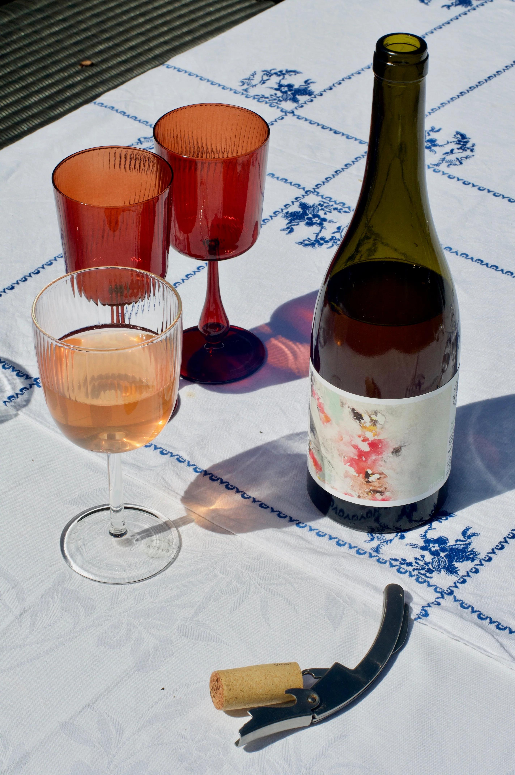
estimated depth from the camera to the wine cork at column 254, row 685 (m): 0.595
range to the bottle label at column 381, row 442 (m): 0.642
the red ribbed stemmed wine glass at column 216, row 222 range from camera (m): 0.747
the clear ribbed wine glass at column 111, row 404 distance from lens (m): 0.613
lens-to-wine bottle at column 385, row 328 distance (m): 0.675
